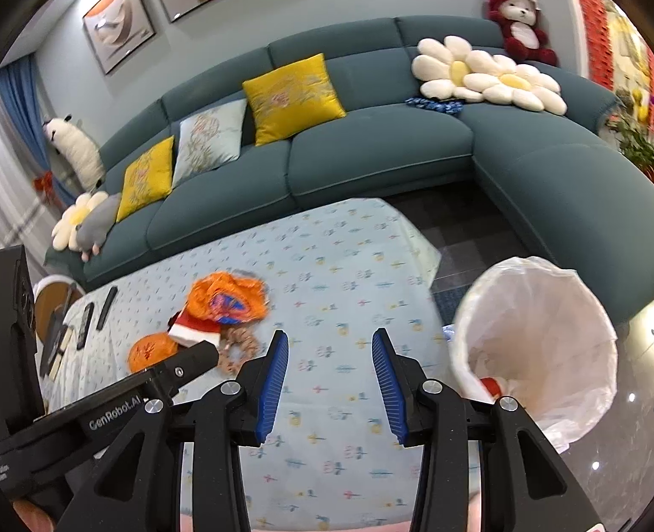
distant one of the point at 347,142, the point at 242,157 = the point at 242,157
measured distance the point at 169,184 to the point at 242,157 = 0.473 meters
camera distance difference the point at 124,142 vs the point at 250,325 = 0.851 meters
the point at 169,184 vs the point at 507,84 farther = the point at 169,184
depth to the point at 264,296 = 0.430 meters
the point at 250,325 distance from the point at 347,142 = 0.749 meters
